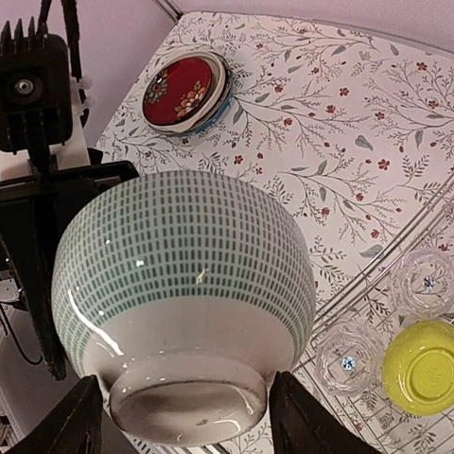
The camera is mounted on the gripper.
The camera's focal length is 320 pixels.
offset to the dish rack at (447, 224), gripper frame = 340 mm to the right, 46 mm down and 221 mm forward
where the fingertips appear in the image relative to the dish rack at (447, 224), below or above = below
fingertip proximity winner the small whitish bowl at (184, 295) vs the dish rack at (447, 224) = the small whitish bowl
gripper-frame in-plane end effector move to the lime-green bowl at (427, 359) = 248 mm to the right and 138 mm down
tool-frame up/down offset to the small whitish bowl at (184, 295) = 34 mm up
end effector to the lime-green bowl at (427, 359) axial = 97 mm
